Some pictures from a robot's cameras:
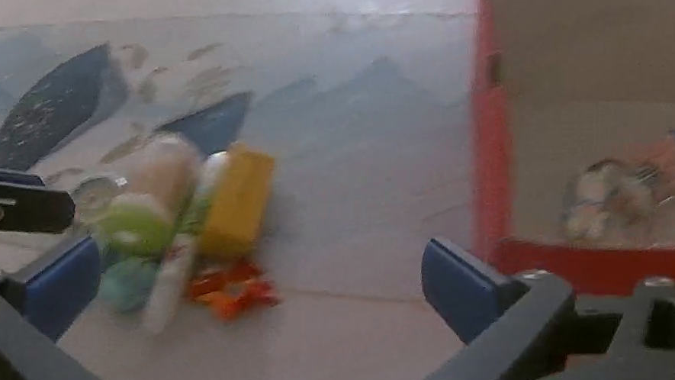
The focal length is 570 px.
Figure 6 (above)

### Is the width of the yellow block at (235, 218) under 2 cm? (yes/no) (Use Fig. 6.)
no

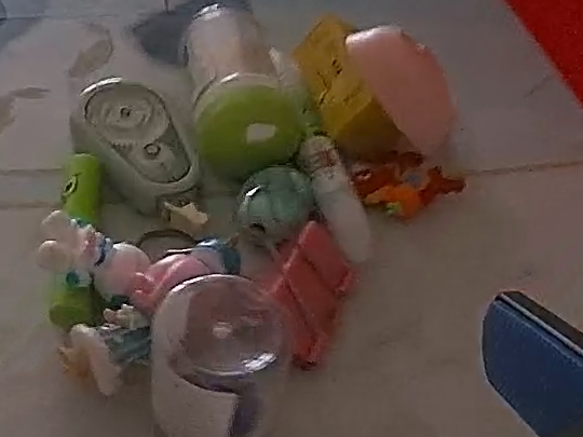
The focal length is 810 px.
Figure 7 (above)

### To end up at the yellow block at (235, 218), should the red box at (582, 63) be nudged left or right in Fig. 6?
left

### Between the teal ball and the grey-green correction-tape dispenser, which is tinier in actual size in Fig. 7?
the teal ball

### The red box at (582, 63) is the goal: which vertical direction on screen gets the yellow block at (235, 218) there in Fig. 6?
up

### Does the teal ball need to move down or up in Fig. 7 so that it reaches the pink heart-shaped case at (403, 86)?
up

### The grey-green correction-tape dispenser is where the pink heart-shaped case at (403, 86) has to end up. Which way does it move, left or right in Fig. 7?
left

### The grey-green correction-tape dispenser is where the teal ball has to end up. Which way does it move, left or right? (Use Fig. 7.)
left

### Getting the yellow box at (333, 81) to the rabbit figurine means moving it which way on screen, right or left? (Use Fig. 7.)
left

